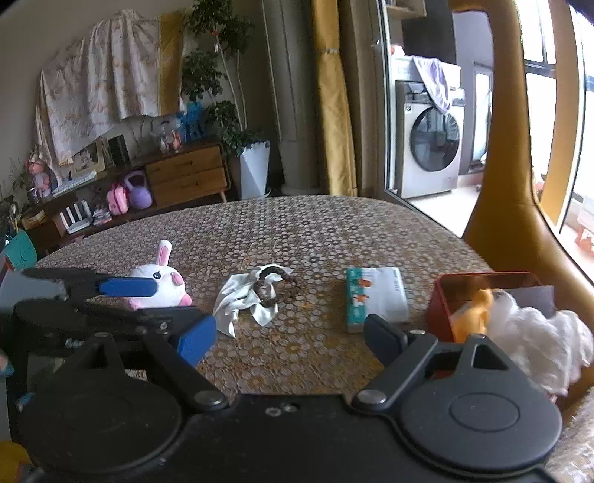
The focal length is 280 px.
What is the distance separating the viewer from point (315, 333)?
0.361 meters

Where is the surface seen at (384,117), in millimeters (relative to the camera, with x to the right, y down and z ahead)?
(526, -774, 1366)

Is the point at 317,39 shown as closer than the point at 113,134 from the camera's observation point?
Yes

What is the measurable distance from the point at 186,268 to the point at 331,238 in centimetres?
29.5

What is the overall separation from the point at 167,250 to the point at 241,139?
1.449m

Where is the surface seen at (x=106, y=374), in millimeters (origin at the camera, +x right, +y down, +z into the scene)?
(-50, 32, 57)

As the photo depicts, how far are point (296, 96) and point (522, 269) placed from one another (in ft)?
4.946

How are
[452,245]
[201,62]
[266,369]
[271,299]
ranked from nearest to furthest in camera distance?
[266,369] < [271,299] < [452,245] < [201,62]

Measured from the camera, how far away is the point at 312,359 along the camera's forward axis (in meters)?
0.327

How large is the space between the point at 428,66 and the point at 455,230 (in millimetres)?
1102

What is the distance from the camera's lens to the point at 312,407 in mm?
54

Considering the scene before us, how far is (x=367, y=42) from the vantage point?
1.152 metres

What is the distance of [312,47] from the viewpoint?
131.2cm

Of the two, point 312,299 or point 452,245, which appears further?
point 452,245

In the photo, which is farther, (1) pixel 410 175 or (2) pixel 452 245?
(1) pixel 410 175

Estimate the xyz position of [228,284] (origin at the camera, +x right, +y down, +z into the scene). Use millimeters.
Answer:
(-102, 47, 435)

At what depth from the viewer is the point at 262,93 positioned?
162.4 centimetres

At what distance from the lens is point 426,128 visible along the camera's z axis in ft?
5.052

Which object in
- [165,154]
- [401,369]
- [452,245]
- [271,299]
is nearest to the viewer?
[401,369]

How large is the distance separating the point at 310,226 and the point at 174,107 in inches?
61.00

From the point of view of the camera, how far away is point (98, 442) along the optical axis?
0.034 m

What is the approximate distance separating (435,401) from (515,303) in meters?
0.320

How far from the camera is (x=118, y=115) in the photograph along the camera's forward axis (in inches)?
56.38
